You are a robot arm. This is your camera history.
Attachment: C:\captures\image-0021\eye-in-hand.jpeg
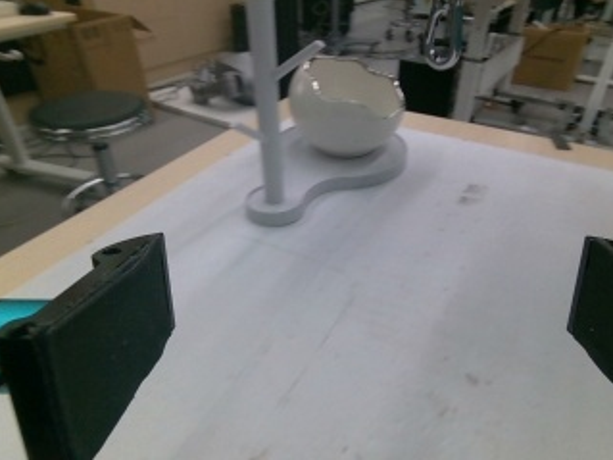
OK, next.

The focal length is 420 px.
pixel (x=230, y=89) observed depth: 87.3 in
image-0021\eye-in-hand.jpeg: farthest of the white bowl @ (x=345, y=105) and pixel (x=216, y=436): The white bowl @ (x=345, y=105)
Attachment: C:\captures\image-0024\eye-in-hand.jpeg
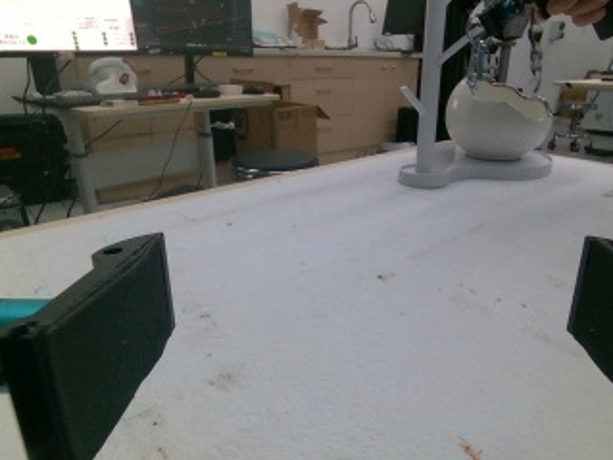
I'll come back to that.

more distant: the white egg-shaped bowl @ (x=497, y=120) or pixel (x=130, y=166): Pixel (x=130, y=166)
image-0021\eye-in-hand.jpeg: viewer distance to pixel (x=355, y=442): 9.1 in
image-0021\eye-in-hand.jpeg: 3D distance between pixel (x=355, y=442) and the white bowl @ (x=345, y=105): 12.4 in
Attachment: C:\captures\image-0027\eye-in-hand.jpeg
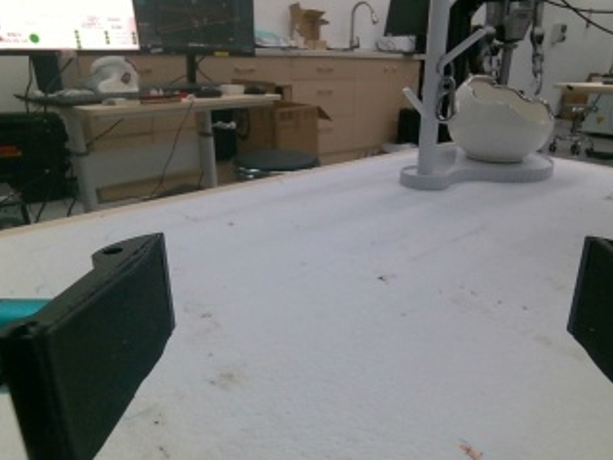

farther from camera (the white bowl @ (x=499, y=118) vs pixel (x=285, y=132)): Pixel (x=285, y=132)
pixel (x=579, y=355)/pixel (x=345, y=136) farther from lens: Pixel (x=345, y=136)
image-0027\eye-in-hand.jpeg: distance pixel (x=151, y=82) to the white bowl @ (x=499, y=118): 69.5 in
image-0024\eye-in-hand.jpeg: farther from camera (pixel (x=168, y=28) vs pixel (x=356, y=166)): Pixel (x=168, y=28)
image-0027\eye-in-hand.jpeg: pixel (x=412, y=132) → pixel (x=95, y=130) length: 88.9 in
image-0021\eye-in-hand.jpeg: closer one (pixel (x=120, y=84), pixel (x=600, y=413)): Pixel (x=600, y=413)
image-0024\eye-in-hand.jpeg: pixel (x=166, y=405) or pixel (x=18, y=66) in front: Pixel (x=166, y=405)
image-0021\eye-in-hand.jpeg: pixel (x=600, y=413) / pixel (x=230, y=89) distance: 87.8 in
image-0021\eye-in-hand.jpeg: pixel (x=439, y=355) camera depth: 10.9 in
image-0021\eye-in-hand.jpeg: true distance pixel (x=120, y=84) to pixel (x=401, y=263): 80.9 in
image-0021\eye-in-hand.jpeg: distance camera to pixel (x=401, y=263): 14.1 in
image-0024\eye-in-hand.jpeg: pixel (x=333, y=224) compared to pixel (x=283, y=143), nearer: Pixel (x=333, y=224)
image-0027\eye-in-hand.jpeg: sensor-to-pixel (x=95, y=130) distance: 70.7 in
